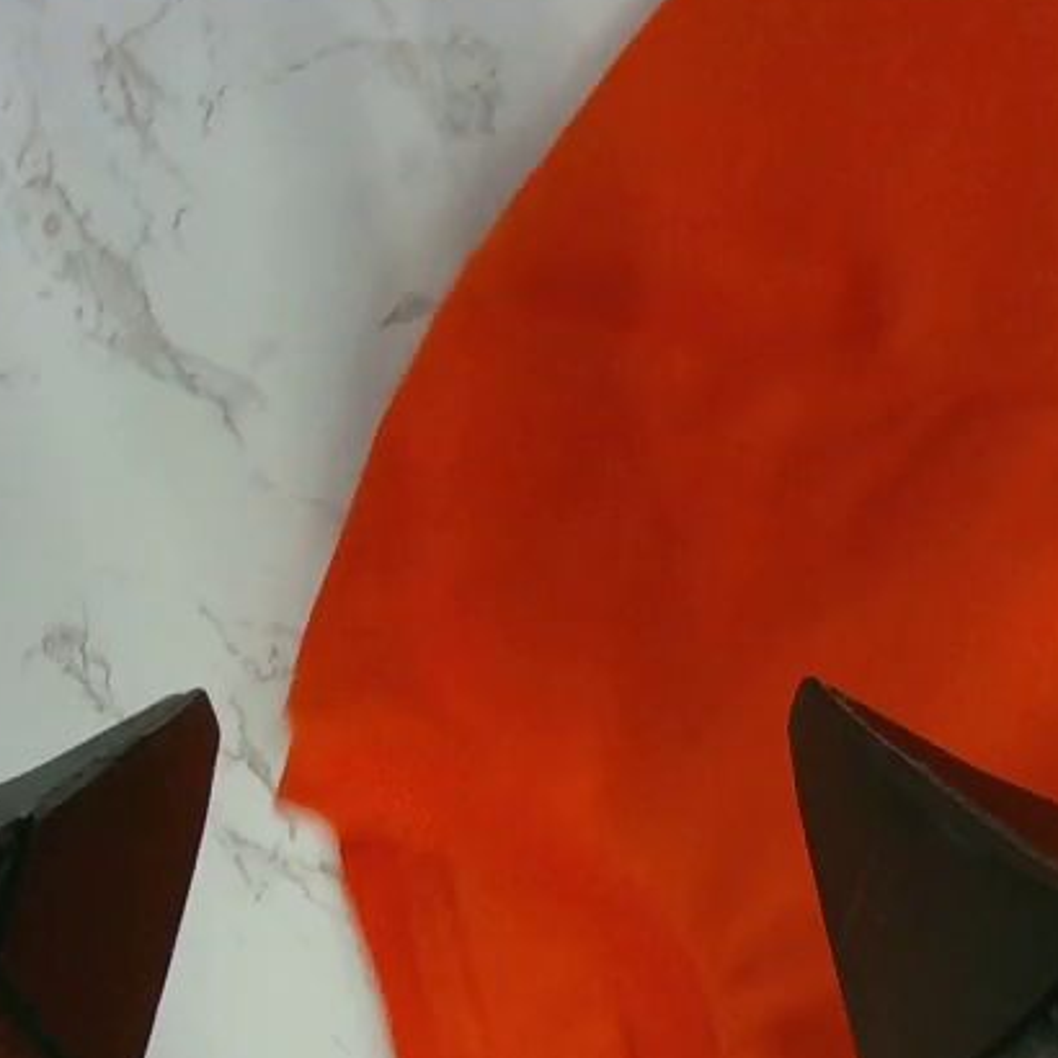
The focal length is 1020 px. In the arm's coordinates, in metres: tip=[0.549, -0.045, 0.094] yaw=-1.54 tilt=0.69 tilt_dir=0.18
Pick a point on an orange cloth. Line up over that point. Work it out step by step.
Orange cloth: at (876, 362)
Going straight down, the gripper lands at: (542, 609)
Gap right in the image ≈ 0.066 m
Gap up in the image ≈ 0.051 m
Image right, in the arm's axes = (cos(yaw), sin(yaw)) = (cos(-1.54), sin(-1.54)) = (0.031, -1.000)
Image up, in the arm's axes = (-sin(yaw), cos(yaw)) = (1.000, 0.031)
Move = gap right · image right + gap up · image up = 0.066 · (0.031, -1.000) + 0.051 · (1.000, 0.031) = (0.053, -0.064) m
Target = tip + move = (0.549, -0.045) + (0.053, -0.064) = (0.602, -0.109) m
Distance to move = √(0.053² + (-0.064)²) = 0.083 m
Lined up before moving (within 0.02 m)? 0.083 ≥ 0.02, so no
